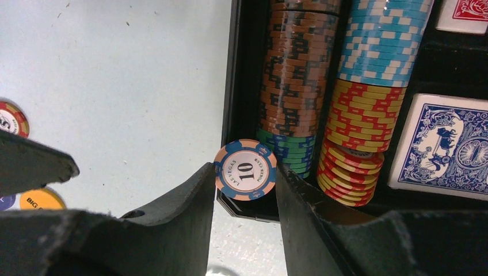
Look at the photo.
Hey, is the orange button at (41,198) within 44 cm of your fingertips right now?
Answer: Yep
How far is the chip at (244,161) from where the picture was taken?
Answer: 14.7 cm
